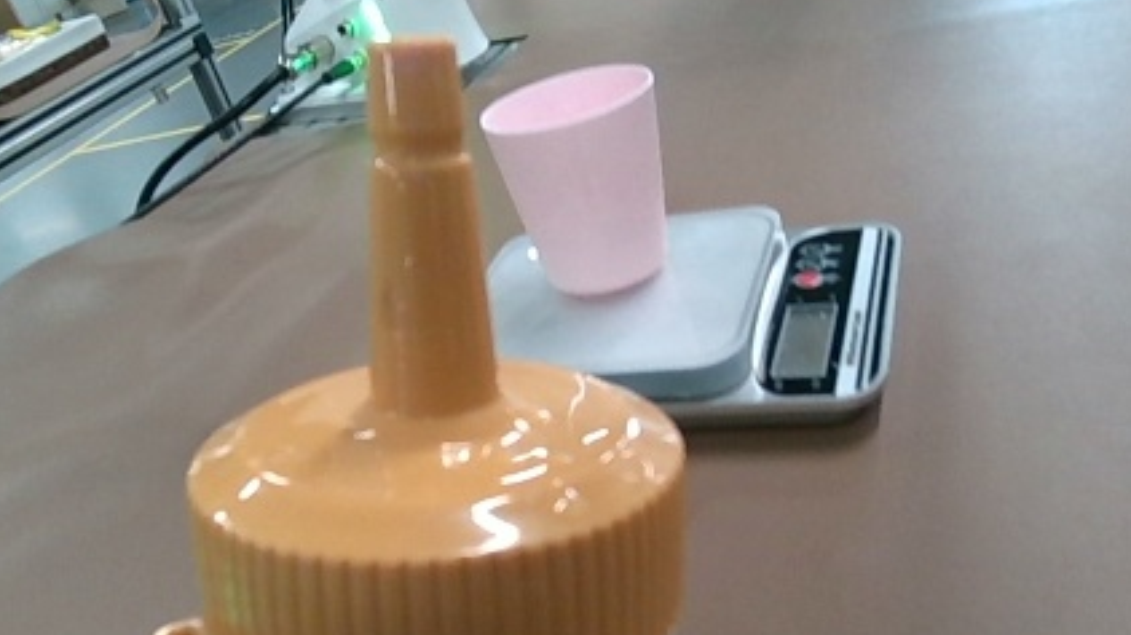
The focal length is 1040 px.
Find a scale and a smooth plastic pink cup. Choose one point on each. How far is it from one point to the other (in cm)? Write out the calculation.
Scale: at (765, 322), depth: about 44.0 cm
Smooth plastic pink cup: at (574, 135), depth: about 41.5 cm
Difference in the image plane: about 10.9 cm
Depth difference = 44.0 - 41.5 = 2.5 cm
Distance = sqrt(difference in the image plane^2 + depth difference^2) = sqrt(10.9^2 + 2.5^2) = 11.2 cm
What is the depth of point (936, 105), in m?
0.647
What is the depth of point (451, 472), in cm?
9.6
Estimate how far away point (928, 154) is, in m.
0.596
